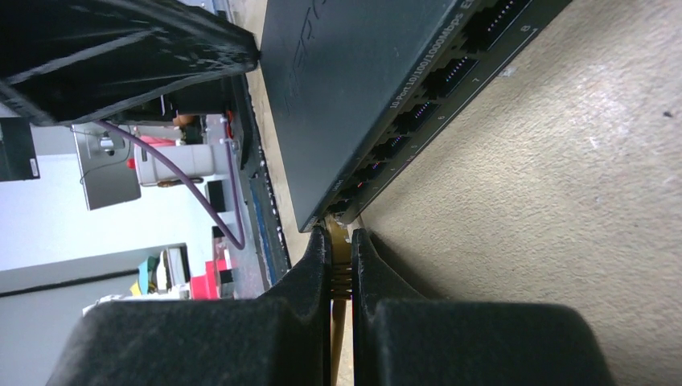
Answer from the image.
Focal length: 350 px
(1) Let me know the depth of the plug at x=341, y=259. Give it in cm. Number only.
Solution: 11.0
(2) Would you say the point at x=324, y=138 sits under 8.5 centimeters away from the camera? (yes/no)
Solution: no
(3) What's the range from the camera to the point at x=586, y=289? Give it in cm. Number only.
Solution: 6.6
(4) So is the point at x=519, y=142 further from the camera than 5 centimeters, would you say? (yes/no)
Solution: yes
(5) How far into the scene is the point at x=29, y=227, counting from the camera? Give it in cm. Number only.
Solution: 236.2
